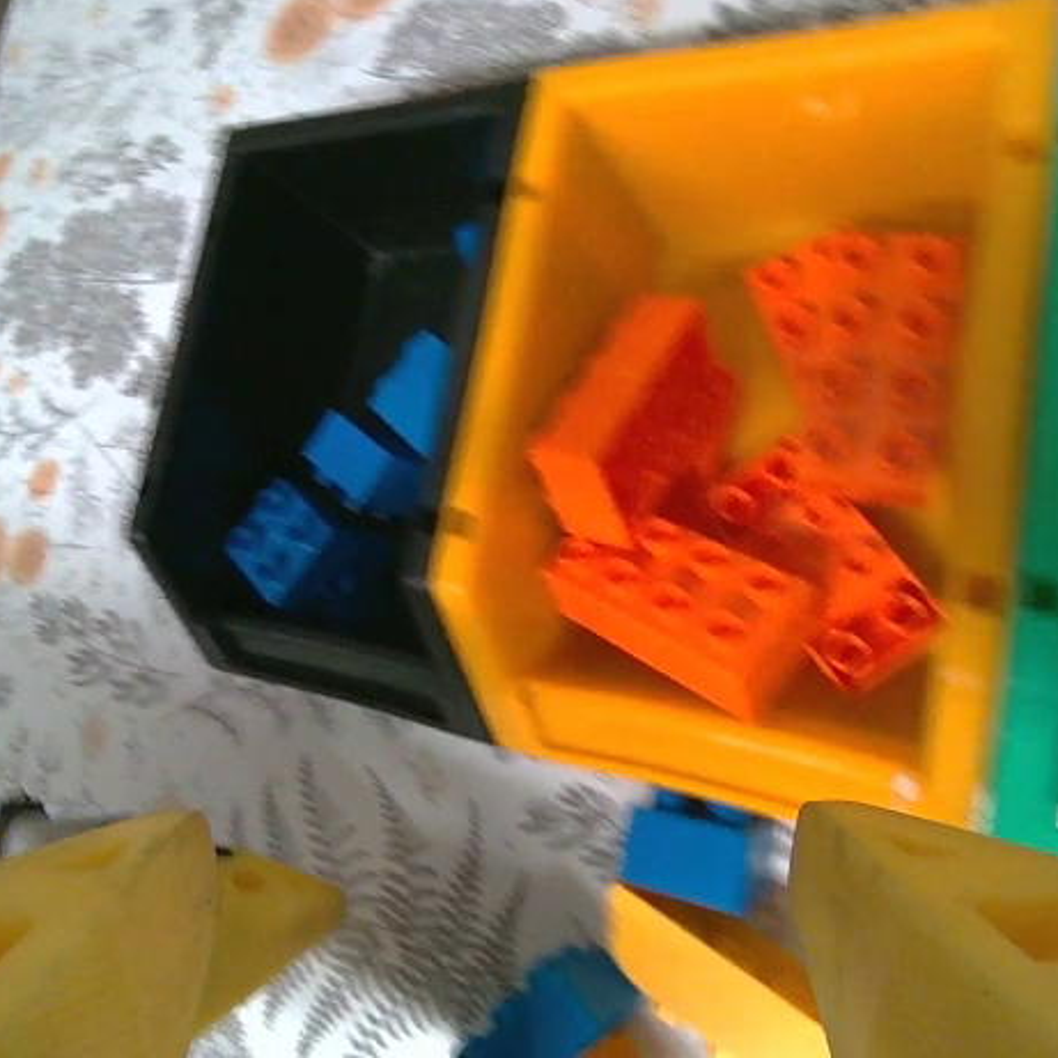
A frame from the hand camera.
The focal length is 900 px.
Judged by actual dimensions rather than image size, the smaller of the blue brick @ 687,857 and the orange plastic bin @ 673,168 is the blue brick.
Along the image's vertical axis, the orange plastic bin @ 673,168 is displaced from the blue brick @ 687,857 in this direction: up.
